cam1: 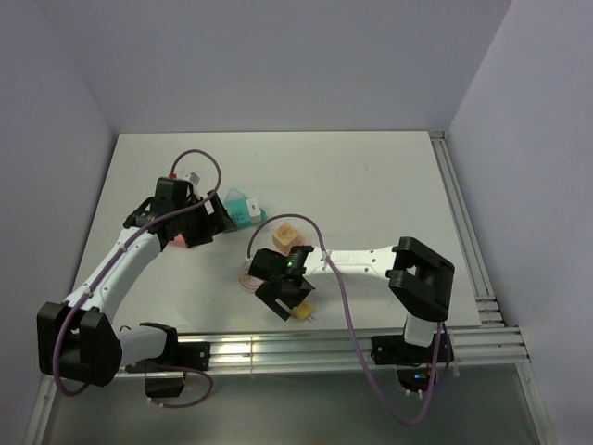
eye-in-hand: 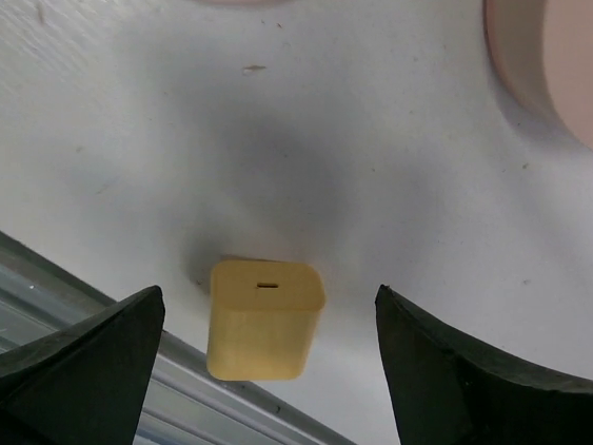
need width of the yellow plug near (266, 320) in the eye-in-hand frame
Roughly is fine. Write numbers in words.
four centimetres
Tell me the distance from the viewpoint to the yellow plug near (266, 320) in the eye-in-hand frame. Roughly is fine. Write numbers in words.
fifteen centimetres
